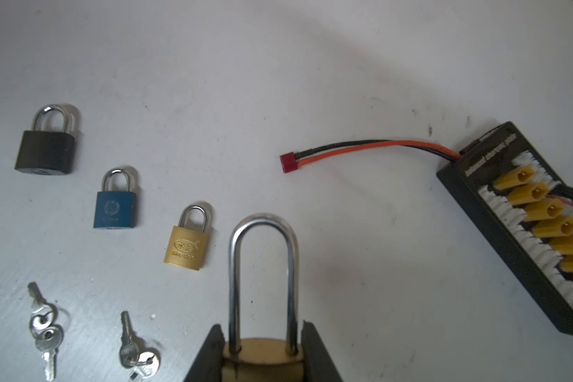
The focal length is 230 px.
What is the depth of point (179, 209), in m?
0.175
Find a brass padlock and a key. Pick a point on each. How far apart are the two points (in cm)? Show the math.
Brass padlock: at (186, 249), depth: about 15.9 cm
Key: at (49, 341), depth: about 15.2 cm
Difference in the image plane: about 10.3 cm
Depth difference = 15.9 - 15.2 = 0.7 cm
Distance = sqrt(difference in the image plane^2 + depth difference^2) = sqrt(10.3^2 + 0.7^2) = 10.3 cm
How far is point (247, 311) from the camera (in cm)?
16.3
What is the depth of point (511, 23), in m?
0.233
